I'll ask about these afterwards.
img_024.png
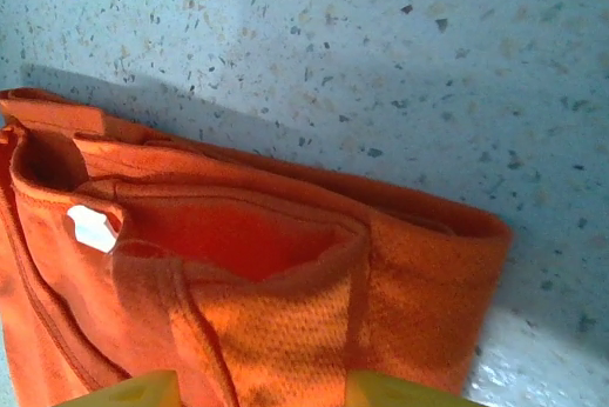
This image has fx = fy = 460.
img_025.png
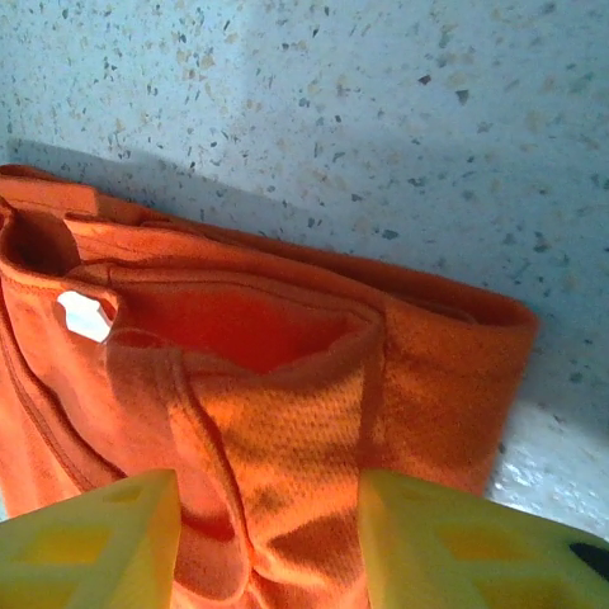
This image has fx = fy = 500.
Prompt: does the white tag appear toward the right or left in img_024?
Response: left

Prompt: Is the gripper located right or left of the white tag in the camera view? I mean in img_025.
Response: right

